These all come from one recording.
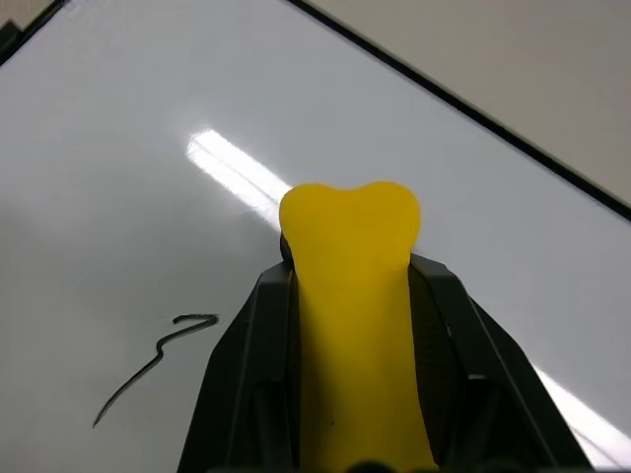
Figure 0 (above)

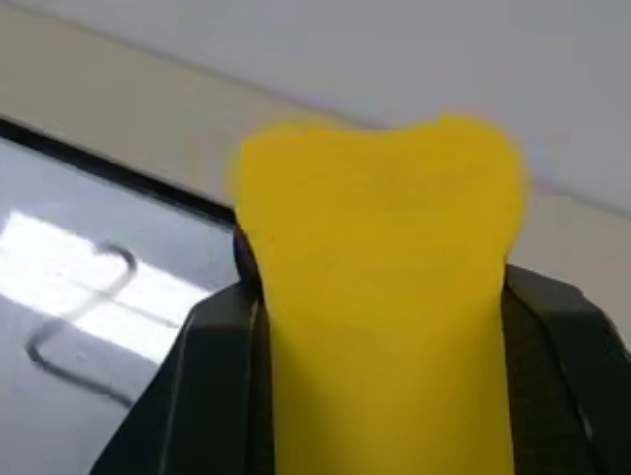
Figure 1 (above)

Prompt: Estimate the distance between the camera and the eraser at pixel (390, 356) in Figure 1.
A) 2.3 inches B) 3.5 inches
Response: B

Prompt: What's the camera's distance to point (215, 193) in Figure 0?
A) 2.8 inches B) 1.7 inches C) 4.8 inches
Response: C

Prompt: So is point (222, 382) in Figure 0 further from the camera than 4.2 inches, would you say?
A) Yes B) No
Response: B

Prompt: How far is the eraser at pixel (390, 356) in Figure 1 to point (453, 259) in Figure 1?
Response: 0.6 inches.

